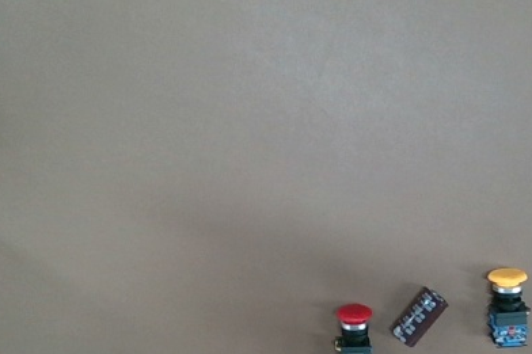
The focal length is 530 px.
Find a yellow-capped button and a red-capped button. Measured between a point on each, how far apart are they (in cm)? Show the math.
Yellow-capped button: at (505, 278), depth ≈ 53.9 cm
Red-capped button: at (352, 315), depth ≈ 55.3 cm
Difference in the image plane ≈ 16.2 cm
Depth difference = 55.3 - 53.9 = 1.4 cm
Straight-line distance = √(difference in the image plane² + depth difference²) = √(16.2² + 1.4²) = 16.3 cm
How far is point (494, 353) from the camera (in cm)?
58.3
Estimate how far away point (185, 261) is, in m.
0.583
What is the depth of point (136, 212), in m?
0.576
